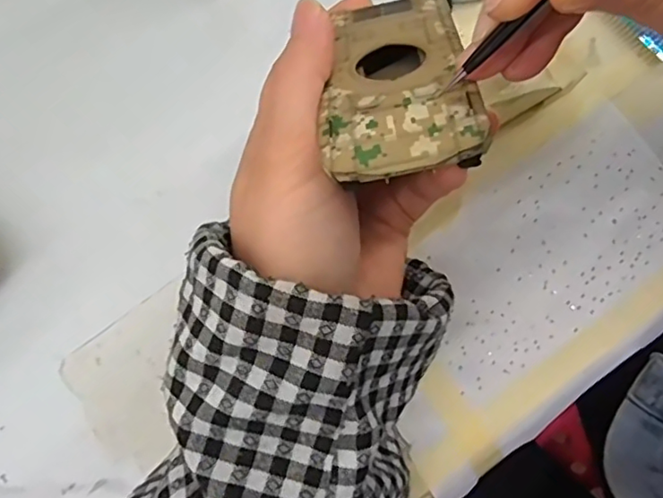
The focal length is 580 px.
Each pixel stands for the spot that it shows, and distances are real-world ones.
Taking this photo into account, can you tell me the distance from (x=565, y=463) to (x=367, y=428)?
473mm

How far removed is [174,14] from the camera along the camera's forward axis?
325mm

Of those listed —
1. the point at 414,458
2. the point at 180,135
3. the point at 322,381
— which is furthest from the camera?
the point at 180,135

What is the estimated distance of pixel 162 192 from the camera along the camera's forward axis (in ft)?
1.014

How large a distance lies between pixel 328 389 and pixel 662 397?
0.367 m

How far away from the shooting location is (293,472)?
17.4 centimetres

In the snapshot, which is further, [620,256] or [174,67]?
[174,67]

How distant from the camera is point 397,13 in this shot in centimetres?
21.0

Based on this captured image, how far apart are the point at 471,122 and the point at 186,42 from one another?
0.217 m

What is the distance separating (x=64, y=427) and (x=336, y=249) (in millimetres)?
189

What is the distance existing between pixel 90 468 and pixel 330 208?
0.193 m

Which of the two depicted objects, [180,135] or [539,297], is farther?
[180,135]

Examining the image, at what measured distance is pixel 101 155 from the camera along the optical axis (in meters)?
0.318

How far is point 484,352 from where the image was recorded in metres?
0.279

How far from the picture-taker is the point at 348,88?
183mm

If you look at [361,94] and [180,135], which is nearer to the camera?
[361,94]

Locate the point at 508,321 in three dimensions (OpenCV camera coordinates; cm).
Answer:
(8.8, 3.5, 28.1)

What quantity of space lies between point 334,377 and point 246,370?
0.084ft

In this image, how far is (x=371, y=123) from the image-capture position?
6.67 inches

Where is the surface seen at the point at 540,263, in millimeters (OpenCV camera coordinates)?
(106, 7, 285)

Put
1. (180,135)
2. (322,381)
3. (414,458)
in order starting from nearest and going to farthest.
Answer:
(322,381)
(414,458)
(180,135)

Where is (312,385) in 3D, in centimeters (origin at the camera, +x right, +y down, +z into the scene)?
(-0.4, 3.7, 16.5)

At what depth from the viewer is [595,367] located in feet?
0.903
